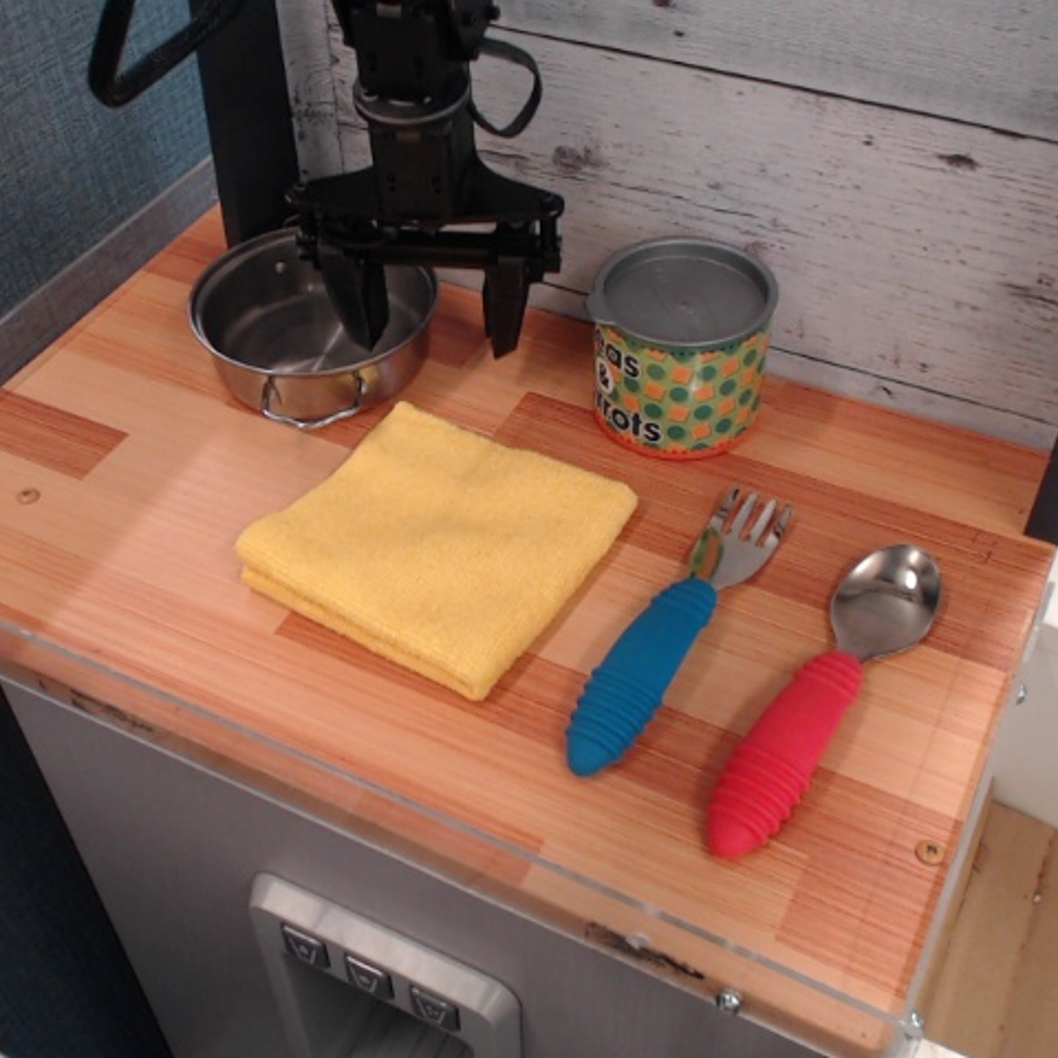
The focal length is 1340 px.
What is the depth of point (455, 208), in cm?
47.9
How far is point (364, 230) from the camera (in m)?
0.51
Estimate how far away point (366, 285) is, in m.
0.52
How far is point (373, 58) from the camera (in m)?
0.44
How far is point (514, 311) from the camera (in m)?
0.51
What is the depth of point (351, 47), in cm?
44.9
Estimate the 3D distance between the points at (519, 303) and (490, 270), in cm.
1.8
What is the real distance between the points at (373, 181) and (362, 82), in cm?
5.4
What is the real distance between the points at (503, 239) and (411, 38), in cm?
8.7
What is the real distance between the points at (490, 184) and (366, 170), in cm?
4.8
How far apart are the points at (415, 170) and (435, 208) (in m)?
0.02
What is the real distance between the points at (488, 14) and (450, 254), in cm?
8.8
